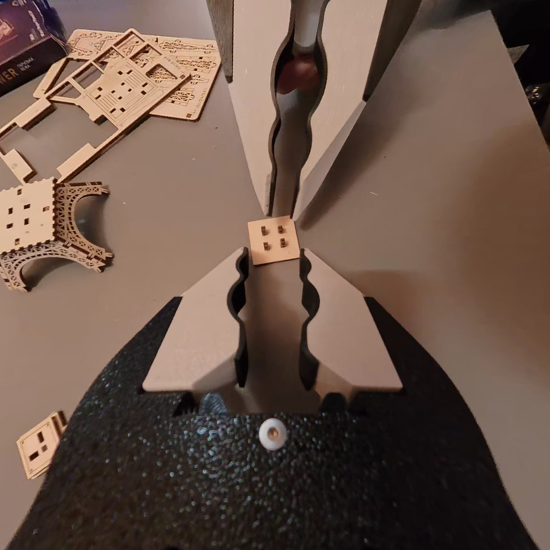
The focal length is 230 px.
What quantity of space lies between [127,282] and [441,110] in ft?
0.868

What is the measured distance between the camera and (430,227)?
15.4cm

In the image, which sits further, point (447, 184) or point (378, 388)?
point (447, 184)

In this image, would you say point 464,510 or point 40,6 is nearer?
point 464,510

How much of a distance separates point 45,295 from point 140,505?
7.38 inches

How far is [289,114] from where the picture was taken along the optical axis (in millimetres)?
188

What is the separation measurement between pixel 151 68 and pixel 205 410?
281 millimetres

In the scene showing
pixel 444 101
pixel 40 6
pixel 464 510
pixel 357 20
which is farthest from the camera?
pixel 40 6

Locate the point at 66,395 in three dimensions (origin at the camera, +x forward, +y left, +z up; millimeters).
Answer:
(145, 130, -75)

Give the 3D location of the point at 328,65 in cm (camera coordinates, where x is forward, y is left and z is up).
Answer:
(10.4, -2.4, 9.3)

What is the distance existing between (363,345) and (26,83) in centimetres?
37.1

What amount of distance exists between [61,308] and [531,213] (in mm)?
321

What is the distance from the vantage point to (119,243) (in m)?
0.171

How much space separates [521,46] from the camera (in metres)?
0.255

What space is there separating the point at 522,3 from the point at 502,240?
0.940 ft

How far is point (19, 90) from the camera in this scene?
22.3 cm

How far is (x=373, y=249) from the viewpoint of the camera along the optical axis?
0.153 meters

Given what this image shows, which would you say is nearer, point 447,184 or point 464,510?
point 464,510

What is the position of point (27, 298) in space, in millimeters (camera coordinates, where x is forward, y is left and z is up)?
(165, 175, -17)

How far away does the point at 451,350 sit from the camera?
133mm

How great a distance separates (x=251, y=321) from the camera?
5.81 inches

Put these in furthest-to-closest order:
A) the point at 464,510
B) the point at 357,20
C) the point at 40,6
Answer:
the point at 40,6 → the point at 357,20 → the point at 464,510

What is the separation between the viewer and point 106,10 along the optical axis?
0.801 ft
